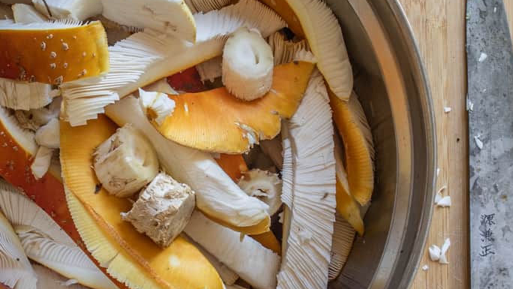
Q1. Judging from the image, how far is the sliced mushroom at <306, 215> from the yellow mushroom cap at <118, 232>?
A: 11 centimetres
B: 8 centimetres
A1. B

